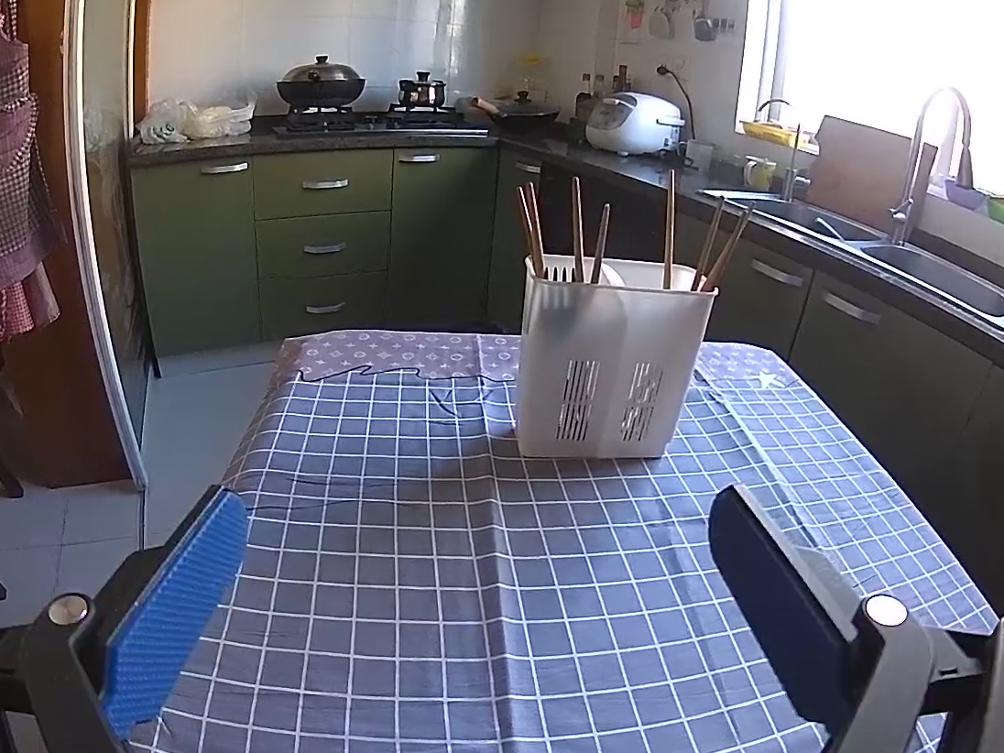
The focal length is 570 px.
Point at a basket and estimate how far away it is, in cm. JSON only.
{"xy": [610, 354], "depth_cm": 42.3}
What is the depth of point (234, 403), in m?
1.736
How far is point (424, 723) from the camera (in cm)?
24.8
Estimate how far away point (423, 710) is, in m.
0.256
